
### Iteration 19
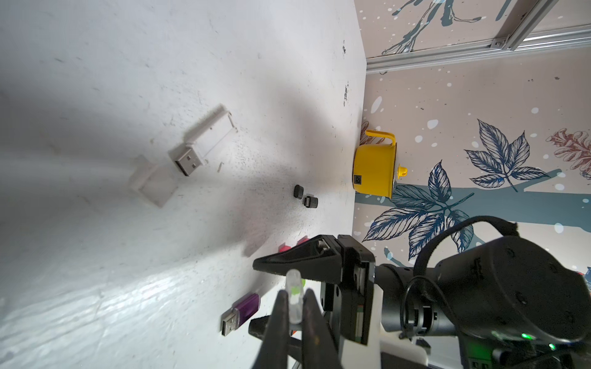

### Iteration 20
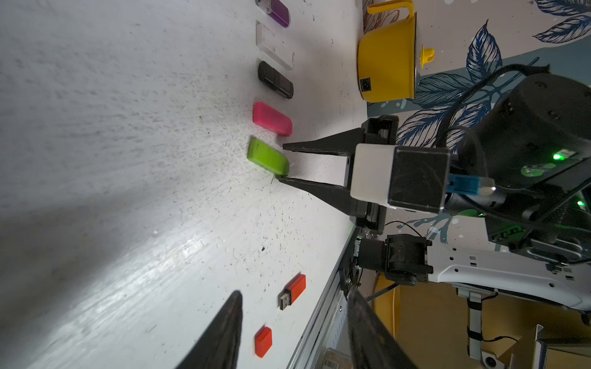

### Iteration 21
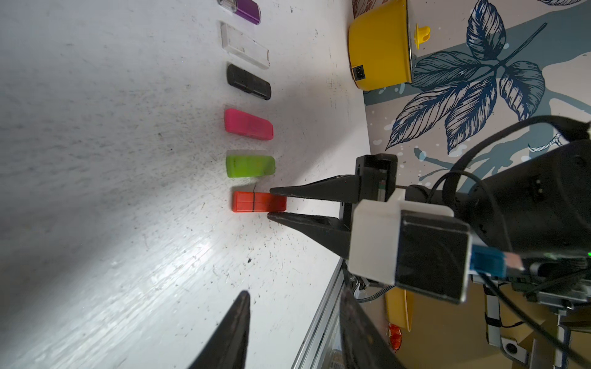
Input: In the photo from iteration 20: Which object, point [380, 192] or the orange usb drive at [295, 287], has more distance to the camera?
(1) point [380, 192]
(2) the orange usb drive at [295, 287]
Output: (2)
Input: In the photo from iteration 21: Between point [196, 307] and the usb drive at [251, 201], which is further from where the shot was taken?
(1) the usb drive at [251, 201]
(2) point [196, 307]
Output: (1)
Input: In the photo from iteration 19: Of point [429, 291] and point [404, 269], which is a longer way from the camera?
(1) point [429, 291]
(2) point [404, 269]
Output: (2)
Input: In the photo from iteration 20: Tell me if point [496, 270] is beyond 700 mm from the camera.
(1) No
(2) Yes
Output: (1)
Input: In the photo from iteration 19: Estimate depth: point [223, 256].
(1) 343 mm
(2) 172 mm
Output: (2)
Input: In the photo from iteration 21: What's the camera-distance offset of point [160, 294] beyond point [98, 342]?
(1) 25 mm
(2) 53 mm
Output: (1)
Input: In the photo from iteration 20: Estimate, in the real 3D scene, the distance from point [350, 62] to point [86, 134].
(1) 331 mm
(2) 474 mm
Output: (2)
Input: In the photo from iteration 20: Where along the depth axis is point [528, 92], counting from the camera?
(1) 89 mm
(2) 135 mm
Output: (2)
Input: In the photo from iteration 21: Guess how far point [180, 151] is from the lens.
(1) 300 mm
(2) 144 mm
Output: (2)
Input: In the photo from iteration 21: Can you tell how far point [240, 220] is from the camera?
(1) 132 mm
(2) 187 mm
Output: (2)
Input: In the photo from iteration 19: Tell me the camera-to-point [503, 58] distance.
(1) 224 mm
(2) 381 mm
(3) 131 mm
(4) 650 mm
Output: (4)
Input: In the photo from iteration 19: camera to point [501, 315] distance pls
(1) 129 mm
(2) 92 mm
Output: (1)
